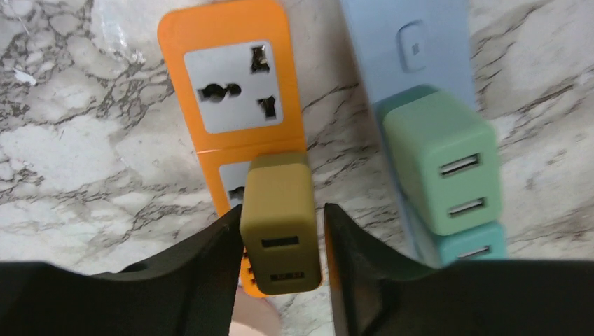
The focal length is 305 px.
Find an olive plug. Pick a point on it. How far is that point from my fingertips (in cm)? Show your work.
Where the fingertips would meet: at (285, 209), depth ≈ 14.9 cm
Olive plug: at (280, 224), depth ≈ 10.3 cm
Ahead = object depth - fingertip depth = 10.3 - 14.9 = -4.6 cm
Right of the fingertips ≈ 0.1 cm
Down from the fingertips ≈ -0.1 cm
Total distance = √(ahead² + right² + down²) = √((-4.6)² + 0.1² + (-0.1)²) = 4.6 cm
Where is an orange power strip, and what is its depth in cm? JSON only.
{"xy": [235, 84], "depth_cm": 12.2}
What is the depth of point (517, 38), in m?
0.146
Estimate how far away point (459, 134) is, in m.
0.090
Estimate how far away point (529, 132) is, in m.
0.173
